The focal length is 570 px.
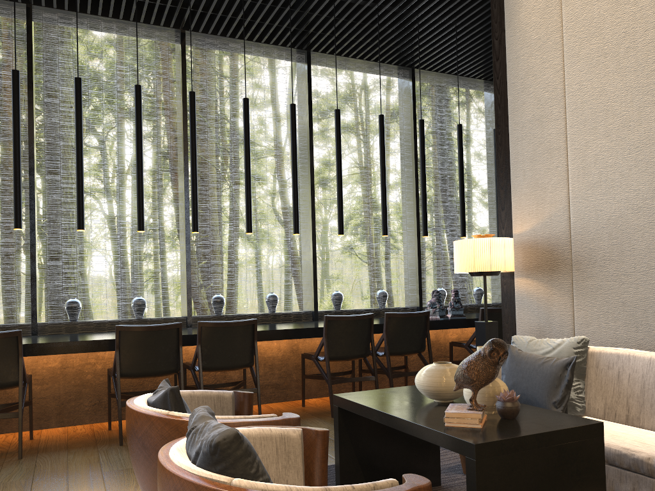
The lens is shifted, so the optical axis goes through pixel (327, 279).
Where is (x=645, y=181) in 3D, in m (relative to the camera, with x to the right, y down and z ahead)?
(1.64, -0.50, 2.91)

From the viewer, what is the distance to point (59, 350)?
4211 mm

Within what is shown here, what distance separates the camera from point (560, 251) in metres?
3.43

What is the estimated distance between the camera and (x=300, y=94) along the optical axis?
22.5 ft

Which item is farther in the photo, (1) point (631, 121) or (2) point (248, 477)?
(1) point (631, 121)

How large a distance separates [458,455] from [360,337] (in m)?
1.58

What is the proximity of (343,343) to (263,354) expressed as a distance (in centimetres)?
88

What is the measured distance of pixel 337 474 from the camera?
269cm

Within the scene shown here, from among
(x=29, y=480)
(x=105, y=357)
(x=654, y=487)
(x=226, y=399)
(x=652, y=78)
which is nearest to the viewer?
(x=654, y=487)

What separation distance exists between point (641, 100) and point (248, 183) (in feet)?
10.8

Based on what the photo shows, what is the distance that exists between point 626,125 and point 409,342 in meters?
2.59

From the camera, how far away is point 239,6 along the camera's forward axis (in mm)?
6198

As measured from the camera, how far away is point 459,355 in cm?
616

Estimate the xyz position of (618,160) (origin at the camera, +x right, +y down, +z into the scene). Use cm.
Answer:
(157, -64, 306)

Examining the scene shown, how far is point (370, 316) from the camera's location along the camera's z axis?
15.7ft

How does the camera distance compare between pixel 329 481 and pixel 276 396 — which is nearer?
pixel 329 481

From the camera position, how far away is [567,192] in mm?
3374

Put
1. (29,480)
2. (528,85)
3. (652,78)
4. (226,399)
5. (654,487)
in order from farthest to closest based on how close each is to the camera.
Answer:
(528,85), (29,480), (652,78), (226,399), (654,487)

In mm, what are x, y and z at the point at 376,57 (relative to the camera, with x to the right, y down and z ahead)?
(611, -2770, 7069)

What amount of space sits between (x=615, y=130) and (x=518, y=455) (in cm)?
207

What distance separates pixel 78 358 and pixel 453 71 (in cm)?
591

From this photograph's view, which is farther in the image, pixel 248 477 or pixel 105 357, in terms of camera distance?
pixel 105 357

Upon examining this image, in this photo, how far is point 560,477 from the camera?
6.31ft
